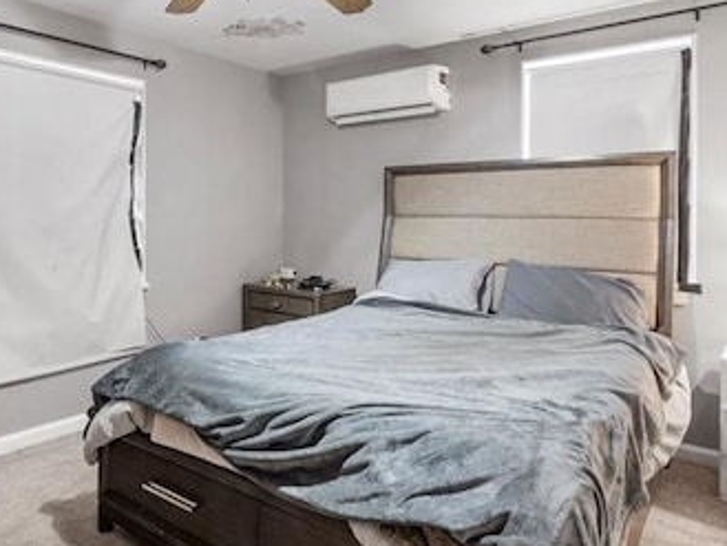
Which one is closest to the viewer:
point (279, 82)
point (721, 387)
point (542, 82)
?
point (721, 387)

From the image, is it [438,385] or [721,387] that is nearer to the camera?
[438,385]

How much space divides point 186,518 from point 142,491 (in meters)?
0.25

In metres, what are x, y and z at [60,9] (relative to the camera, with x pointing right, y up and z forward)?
(-1.72, 1.50, 3.09)

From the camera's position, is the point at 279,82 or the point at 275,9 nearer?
the point at 275,9

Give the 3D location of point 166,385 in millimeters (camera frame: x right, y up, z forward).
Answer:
(-704, -397, 2107)

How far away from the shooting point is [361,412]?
5.85 feet

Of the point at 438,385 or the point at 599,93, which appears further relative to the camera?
the point at 599,93

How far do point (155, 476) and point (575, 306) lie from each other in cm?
222

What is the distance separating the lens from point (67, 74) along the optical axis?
318cm

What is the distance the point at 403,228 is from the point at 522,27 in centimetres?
147

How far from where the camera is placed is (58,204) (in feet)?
10.5

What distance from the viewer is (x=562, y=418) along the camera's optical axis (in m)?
1.84

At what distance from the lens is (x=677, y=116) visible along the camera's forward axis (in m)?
3.52

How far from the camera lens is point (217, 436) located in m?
1.89

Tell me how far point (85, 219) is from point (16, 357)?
85 cm

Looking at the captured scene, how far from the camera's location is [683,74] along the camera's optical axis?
349 cm

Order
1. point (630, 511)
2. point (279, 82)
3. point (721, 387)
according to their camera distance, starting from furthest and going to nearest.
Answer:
point (279, 82) → point (721, 387) → point (630, 511)

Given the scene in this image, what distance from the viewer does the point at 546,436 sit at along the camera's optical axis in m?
1.68

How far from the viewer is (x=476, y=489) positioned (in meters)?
1.52

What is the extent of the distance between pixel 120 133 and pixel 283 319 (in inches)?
67.3

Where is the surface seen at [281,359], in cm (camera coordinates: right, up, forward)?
(-33, -33, 240)

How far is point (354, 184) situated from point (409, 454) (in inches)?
124
